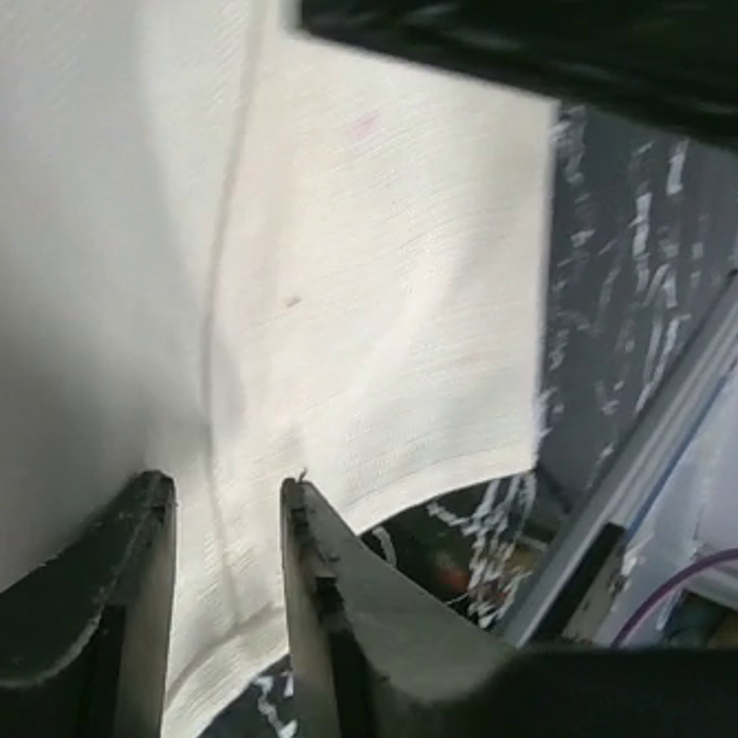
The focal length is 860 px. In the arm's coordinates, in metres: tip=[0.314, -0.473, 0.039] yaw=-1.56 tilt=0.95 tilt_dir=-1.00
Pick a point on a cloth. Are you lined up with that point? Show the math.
Cloth: pixel (219, 250)
Where the gripper would land if it went straight down: (165, 461)
Error right in the picture ~ 0.013 m
Error up in the picture ~ 0.038 m
Picture right, in the arm's axes = (cos(yaw), sin(yaw)) = (cos(-1.56), sin(-1.56)) = (0.011, -1.000)
Picture up, in the arm's axes = (-sin(yaw), cos(yaw)) = (1.000, 0.011)
Move = error right * picture right + error up * picture up = 0.013 * (0.011, -1.000) + 0.038 * (1.000, 0.011) = (0.038, -0.013) m
Target = tip + move = (0.314, -0.473) + (0.038, -0.013) = (0.352, -0.486) m
Distance to move = sqrt(0.038**2 + (-0.013)**2) = 0.040 m
Lined up (within 0.02 m)? 0.040 >= 0.02, so no
